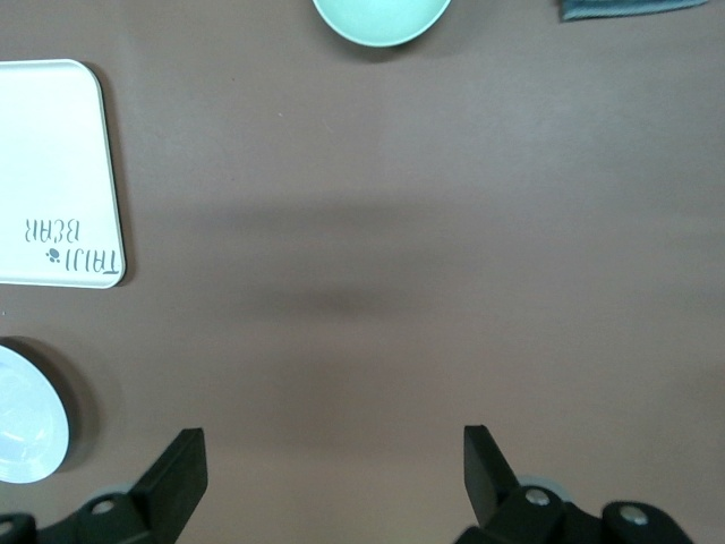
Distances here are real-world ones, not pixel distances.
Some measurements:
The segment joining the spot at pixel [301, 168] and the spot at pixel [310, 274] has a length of 120 millimetres.
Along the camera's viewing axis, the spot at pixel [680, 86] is 400 millimetres out.
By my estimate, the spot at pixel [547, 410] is 497 millimetres from the camera.
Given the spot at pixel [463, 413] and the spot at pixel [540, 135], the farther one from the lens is the spot at pixel [463, 413].
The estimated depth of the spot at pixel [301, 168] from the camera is 480 millimetres.
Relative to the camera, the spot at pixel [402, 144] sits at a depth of 455 millimetres.
